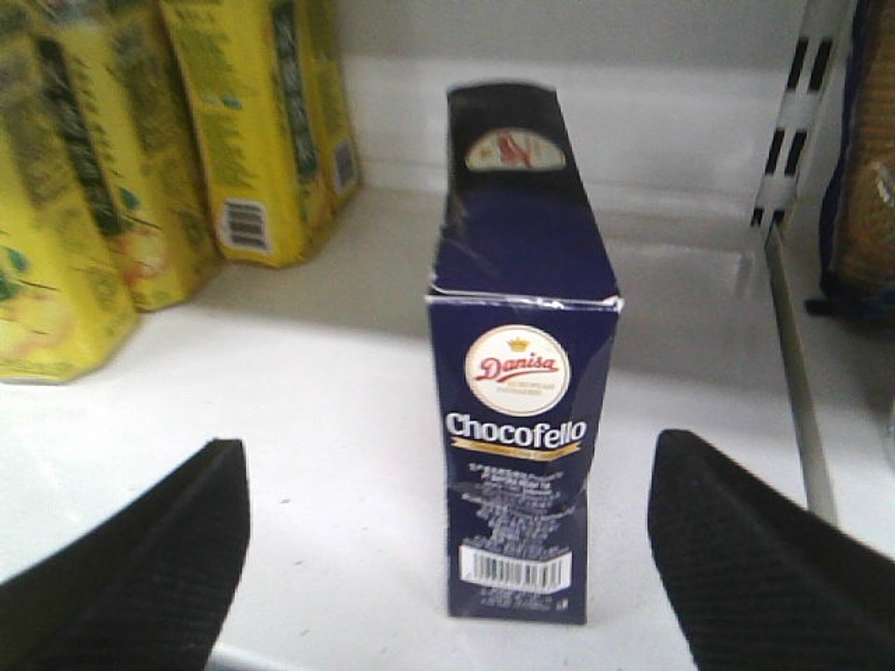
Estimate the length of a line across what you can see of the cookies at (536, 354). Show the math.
True size ≈ 4.1 cm
Endpoints: (431, 344), (609, 362)
Apparent size = √((609 - 431)² + (362 - 344)²) = 179 px
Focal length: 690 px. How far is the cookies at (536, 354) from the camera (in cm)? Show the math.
Distance from the camera = focal length · true size / apparent size = 690 · 4.1 / 179 = 15.8 cm
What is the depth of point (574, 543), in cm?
19.4
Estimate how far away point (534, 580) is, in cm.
20.0
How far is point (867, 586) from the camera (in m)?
0.072
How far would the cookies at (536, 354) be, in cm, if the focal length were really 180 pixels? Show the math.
Distance from the camera = focal length · true size / apparent size = 180 · 4.1 / 179 = 4.1 cm
